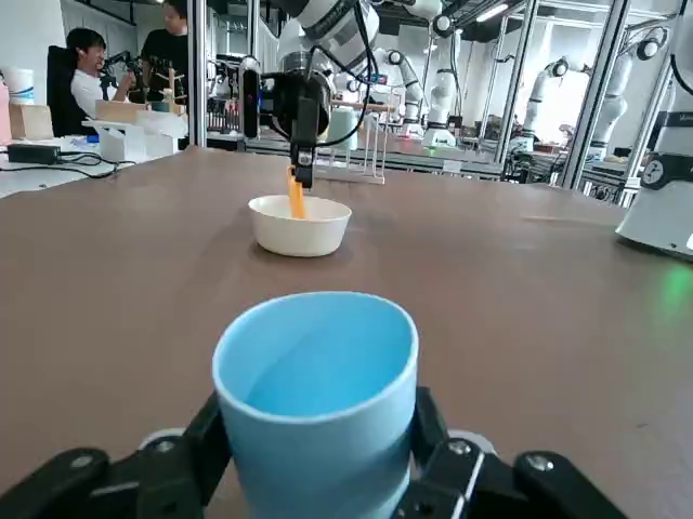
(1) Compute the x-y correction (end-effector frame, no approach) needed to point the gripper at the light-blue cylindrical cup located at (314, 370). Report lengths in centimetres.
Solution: About 0.6 cm left and 0.6 cm up.
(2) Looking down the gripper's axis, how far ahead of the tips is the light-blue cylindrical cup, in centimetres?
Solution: 1.6 cm along the approach axis.
